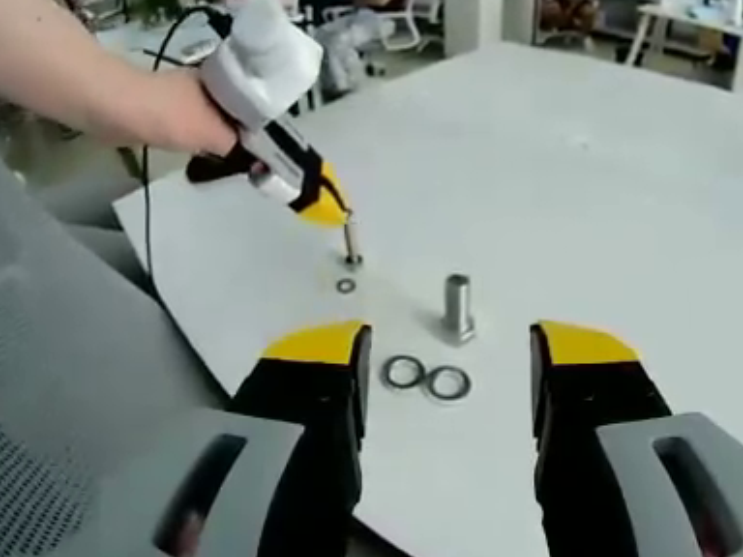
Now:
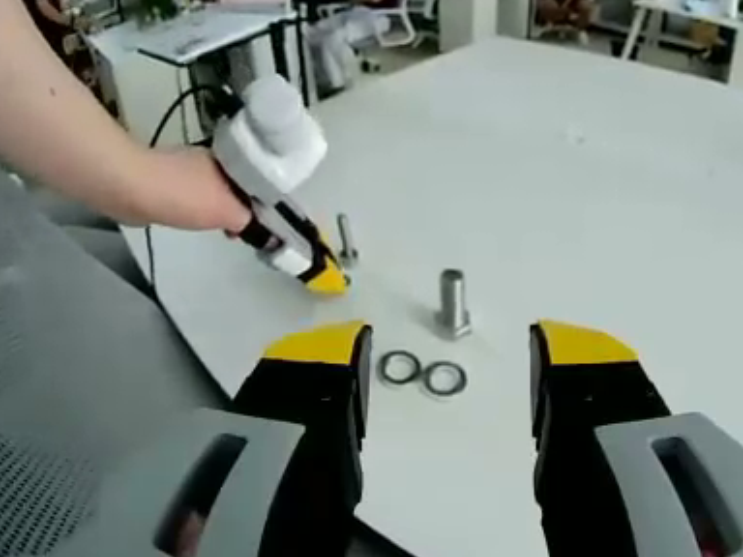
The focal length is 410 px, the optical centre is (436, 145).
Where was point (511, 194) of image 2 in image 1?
[516, 199]
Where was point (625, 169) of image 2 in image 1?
[630, 175]
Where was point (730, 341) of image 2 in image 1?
[733, 348]
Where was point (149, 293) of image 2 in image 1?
[151, 290]
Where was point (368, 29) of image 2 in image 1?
[373, 33]
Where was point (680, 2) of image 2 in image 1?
[685, 9]
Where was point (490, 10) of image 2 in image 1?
[495, 15]
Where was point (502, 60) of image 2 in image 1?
[507, 65]
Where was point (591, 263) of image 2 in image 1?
[595, 269]
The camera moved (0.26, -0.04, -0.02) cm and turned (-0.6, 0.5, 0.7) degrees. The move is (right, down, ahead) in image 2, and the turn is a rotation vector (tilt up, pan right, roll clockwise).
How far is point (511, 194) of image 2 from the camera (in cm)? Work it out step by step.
Same point in image 1: (516, 199)
Lens distortion: small
Corrected for the turn = (516, 199) rotated by (0.6, -0.5, -0.7) degrees = (513, 194)
Shift in x = 513 - 511 = 2 px, too small to triangulate
Depth by eye ≈ 50.8 cm
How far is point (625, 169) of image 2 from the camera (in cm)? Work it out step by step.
Same point in image 1: (630, 175)
Lens distortion: too large to triangulate
Depth by eye ≈ 55.4 cm
